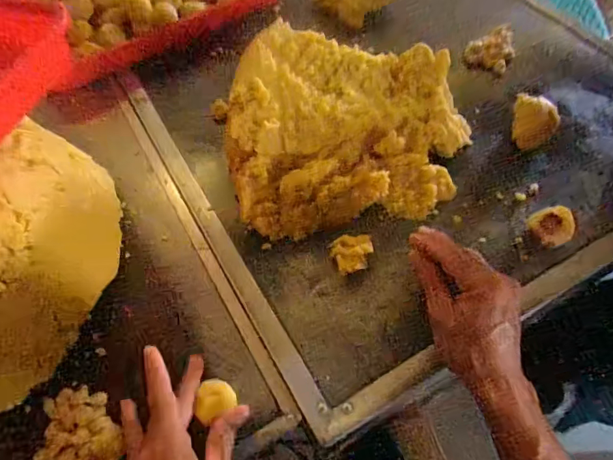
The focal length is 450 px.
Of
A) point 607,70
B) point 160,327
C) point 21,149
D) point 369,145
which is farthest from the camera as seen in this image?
point 607,70

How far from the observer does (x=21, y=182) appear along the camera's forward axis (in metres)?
0.384

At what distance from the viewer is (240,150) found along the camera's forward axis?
468 mm

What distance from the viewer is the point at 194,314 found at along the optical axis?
45.1 cm

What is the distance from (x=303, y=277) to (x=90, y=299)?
208 millimetres

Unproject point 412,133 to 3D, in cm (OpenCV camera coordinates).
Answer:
(12.1, -11.0, 51.4)

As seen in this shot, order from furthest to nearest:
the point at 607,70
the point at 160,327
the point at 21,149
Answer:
the point at 607,70 > the point at 160,327 > the point at 21,149

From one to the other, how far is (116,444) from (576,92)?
0.666 metres

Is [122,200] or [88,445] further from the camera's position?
[122,200]

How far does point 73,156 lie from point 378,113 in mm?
345

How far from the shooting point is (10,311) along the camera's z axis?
367 mm

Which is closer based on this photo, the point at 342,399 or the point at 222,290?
the point at 342,399

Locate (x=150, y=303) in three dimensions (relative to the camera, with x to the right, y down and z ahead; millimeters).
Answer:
(-160, 76, 461)

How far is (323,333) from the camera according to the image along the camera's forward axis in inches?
16.75

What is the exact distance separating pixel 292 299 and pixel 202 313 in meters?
0.091

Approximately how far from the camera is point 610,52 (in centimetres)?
58.9

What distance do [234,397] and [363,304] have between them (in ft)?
0.478

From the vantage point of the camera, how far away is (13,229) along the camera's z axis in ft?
1.212

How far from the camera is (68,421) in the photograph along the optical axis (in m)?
0.391

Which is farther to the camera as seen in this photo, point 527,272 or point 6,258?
point 527,272

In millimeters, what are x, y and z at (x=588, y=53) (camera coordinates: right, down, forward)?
(382, -239, 610)

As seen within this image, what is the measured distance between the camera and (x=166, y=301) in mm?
462

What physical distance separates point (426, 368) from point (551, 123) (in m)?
0.332
